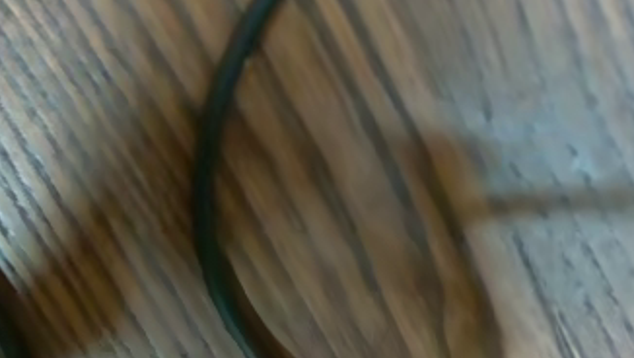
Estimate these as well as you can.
depth reading for pixel (269, 49) = 9.4 cm.
straight-line distance pixel (317, 39) to pixel (269, 49) = 0.7 cm.
est. distance pixel (631, 232) to pixel (611, 86) = 2.4 cm.
pixel (135, 35) depth = 9.1 cm.
pixel (117, 100) z-depth = 9.3 cm.
depth of pixel (317, 39) = 9.5 cm.
true distance pixel (135, 35) to pixel (117, 100) = 1.0 cm.
pixel (51, 347) camera depth = 10.0 cm.
